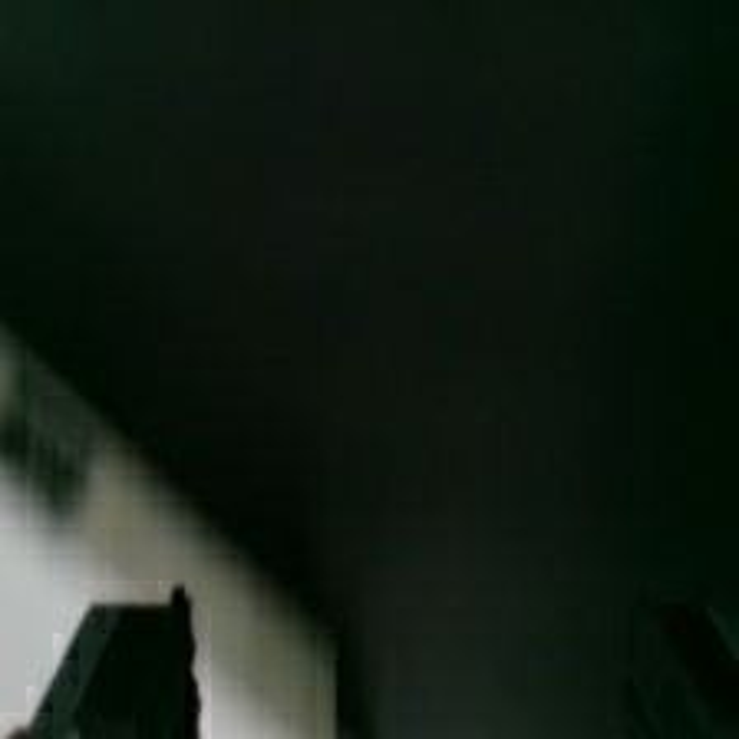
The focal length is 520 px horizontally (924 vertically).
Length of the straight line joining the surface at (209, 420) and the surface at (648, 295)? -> Measured point to point, the surface at (209, 420) and the surface at (648, 295) are 12.4 centimetres apart.
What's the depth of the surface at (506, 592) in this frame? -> In this image, the depth of the surface at (506, 592) is roughly 15.6 centimetres.
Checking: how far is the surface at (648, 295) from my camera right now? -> In this image, the depth of the surface at (648, 295) is roughly 14.7 centimetres.
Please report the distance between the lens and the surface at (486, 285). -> Measured from the camera, the surface at (486, 285) is 14.3 centimetres away.
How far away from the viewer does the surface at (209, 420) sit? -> The distance from the camera to the surface at (209, 420) is 14.3 centimetres.
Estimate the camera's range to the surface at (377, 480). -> The distance between the lens and the surface at (377, 480) is 14.9 centimetres.
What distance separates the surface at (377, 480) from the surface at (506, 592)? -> From the surface at (377, 480) to the surface at (506, 592) it is 4.4 centimetres.
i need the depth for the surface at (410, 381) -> As far as I can tell, the surface at (410, 381) is 14.6 centimetres from the camera.
